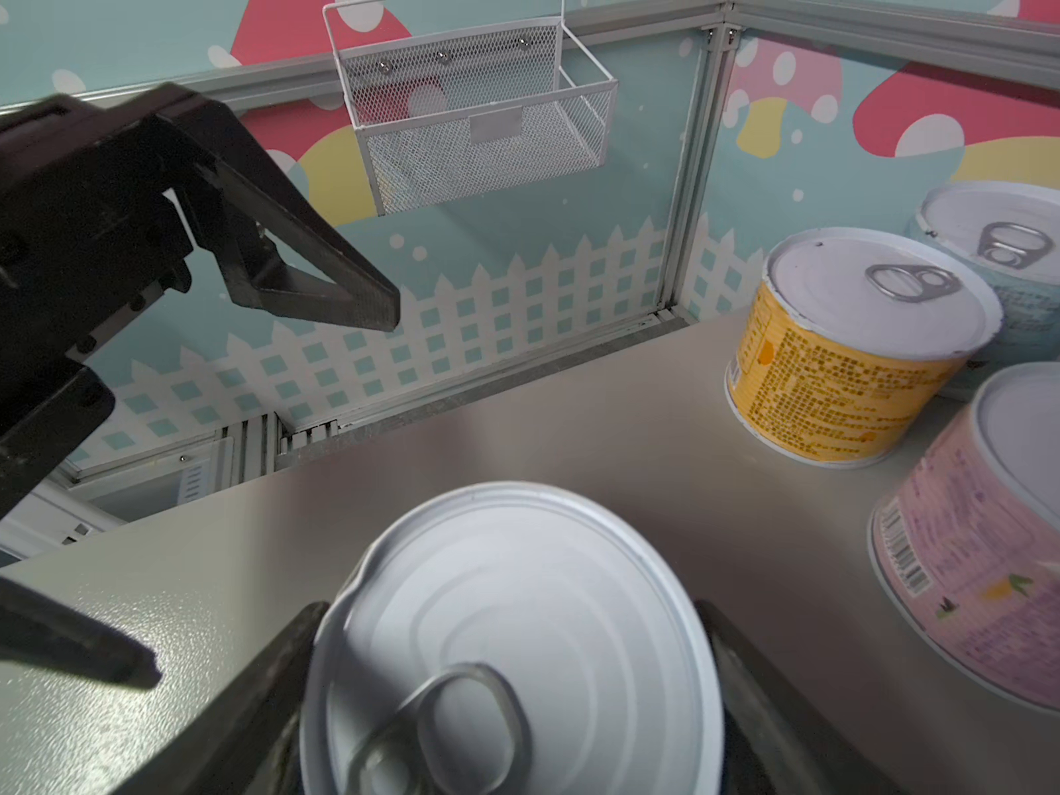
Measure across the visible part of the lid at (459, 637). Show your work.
Actual size ~ 7.1 cm
Edges: (316, 637), (707, 637)
Apparent size = 707 - 316 = 391 px
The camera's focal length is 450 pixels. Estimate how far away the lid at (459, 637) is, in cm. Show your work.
Distance from the camera = focal length * actual size / apparent size = 450 * 7.1 / 391 = 8.2 cm
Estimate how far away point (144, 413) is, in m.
0.64
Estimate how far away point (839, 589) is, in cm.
15.7
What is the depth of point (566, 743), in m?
0.08
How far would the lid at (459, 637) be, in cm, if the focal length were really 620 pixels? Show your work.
Distance from the camera = focal length * actual size / apparent size = 620 * 7.1 / 391 = 11.3 cm
